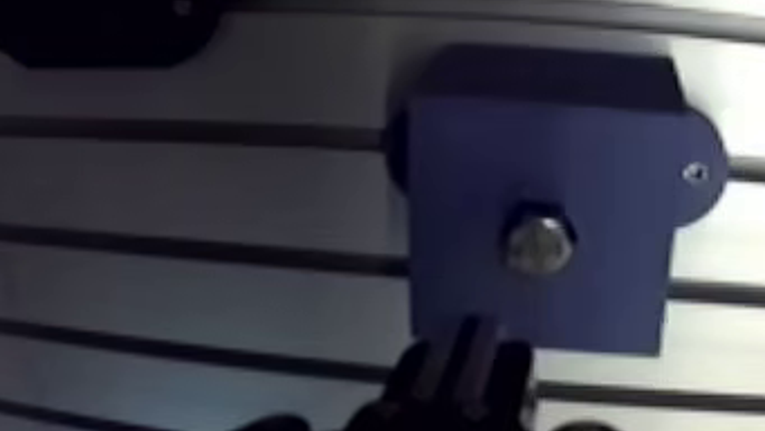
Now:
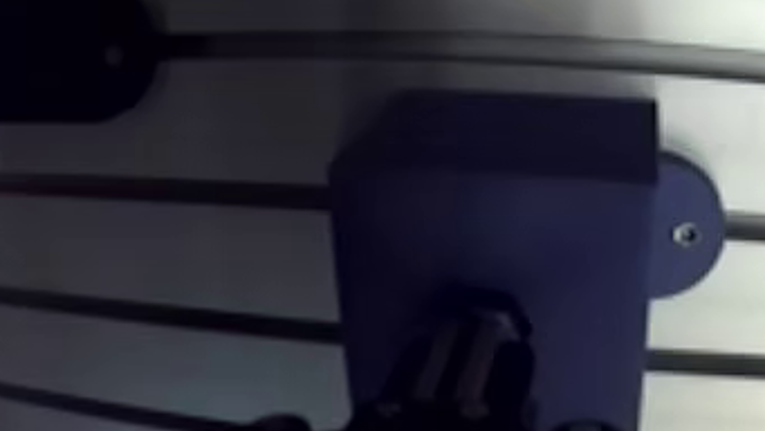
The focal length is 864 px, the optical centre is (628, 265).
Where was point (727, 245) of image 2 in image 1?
[730, 184]
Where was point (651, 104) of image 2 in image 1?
[667, 60]
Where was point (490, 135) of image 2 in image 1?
[537, 78]
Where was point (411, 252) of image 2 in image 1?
[475, 171]
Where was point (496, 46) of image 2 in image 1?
[532, 7]
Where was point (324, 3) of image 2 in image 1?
out of view
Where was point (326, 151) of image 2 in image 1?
[375, 98]
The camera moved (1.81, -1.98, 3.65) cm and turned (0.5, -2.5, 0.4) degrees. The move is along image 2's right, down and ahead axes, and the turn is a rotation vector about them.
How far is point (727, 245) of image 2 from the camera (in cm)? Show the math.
In image 1: (730, 184)
Lens distortion: small
With the camera's turn undone = (730, 184) rotated by (-0.5, 2.5, -0.4) degrees = (768, 190)
Parallax in y = 190 - 245 = -55 px
Pixels from centre = 190 - 265 = -75 px
Depth = (focal length * move down - pixels from centre * move ahead) / parallax = (864 * (-1.98) - (-75) * 3.65) / (-55) = (-1710.72 - (-273.75)) / (-55) = -1436.97 / (-55) = 26.1 cm
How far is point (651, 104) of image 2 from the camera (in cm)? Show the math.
In image 1: (667, 60)
Lens distortion: small
With the camera's turn undone = (667, 60) rotated by (-0.5, 2.5, -0.4) degrees = (703, 67)
Parallax in x = 703 - 651 = 52 px
Pixels from centre = 703 - 628 = 75 px
Depth = (focal length * move right - pixels from centre * move ahead) / parallax = (864 * 1.81 - 75 * 3.65) / 52 = (1563.84 - 273.75) / 52 = 1290.09 / 52 = 24.8 cm
